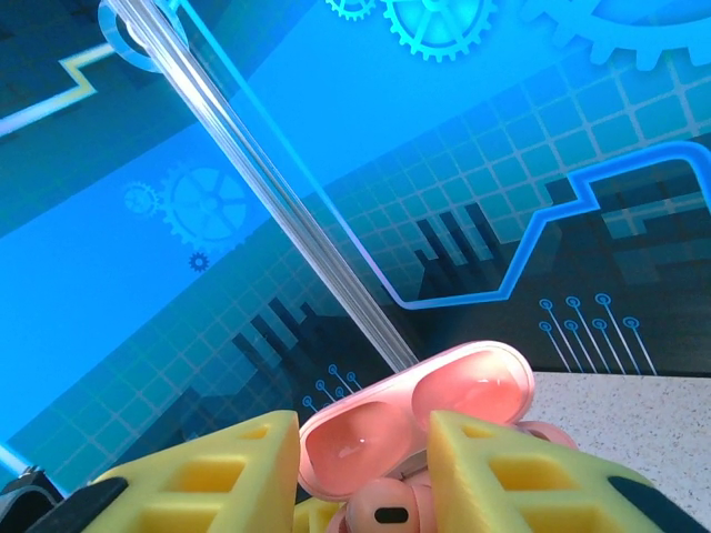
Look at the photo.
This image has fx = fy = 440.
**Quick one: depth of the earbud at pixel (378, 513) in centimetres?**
9.2 cm.

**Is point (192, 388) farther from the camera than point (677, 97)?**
Yes.

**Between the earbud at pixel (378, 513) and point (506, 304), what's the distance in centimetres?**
57.6 cm.

